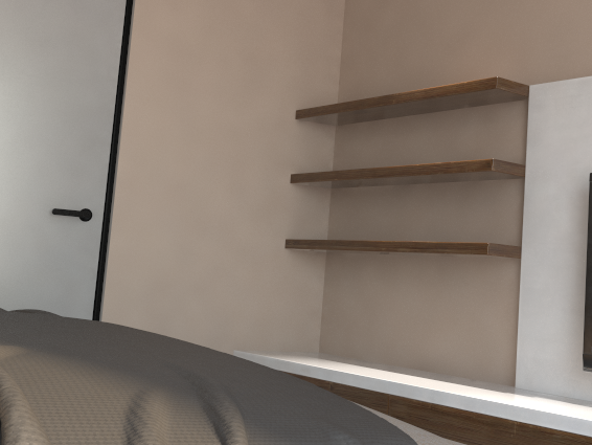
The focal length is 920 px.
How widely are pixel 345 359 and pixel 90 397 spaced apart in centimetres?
339

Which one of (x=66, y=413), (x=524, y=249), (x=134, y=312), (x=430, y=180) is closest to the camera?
(x=66, y=413)

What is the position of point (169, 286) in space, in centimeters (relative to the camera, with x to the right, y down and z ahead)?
(-58, 29, 436)

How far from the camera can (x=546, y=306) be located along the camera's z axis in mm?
3484

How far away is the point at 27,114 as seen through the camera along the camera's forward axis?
4.16 metres

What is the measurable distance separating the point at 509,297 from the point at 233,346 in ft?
4.71

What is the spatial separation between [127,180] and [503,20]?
184 cm

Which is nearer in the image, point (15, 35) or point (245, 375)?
point (245, 375)

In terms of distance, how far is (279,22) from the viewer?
4.62 meters

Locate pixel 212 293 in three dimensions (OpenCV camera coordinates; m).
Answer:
(-0.39, 0.34, 4.45)

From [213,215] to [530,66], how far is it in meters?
1.67

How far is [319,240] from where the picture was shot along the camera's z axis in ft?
14.4

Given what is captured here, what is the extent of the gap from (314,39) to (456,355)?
180cm

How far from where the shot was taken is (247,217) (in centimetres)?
453

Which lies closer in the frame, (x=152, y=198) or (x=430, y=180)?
(x=430, y=180)

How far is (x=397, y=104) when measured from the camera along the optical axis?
159 inches

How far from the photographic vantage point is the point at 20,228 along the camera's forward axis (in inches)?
163

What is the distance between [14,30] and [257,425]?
11.5ft

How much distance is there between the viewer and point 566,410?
117 inches

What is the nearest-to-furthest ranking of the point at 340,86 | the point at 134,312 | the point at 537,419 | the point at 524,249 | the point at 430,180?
the point at 537,419, the point at 524,249, the point at 430,180, the point at 134,312, the point at 340,86

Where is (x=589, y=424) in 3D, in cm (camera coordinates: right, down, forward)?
(90, 62, 281)

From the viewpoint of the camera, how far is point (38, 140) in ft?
13.7

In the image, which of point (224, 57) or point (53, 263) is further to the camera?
point (224, 57)
